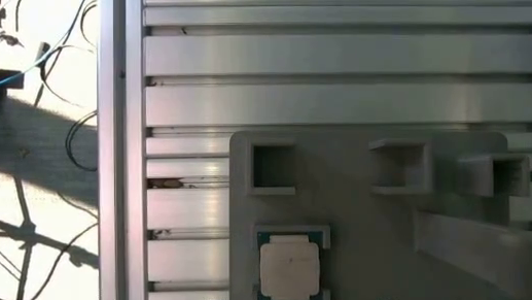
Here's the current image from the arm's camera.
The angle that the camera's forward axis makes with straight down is 4°.
